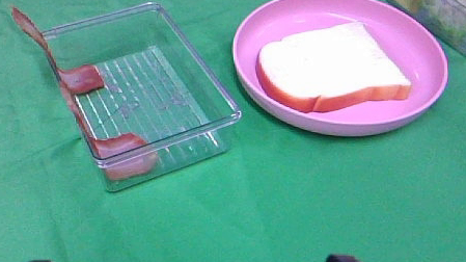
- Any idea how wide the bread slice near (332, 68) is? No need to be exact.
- Something like 0.13 m.
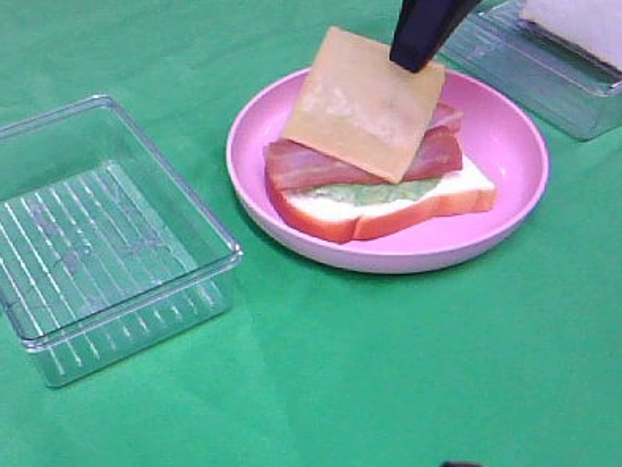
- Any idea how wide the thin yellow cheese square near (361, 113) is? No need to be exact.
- Something like 0.09 m.
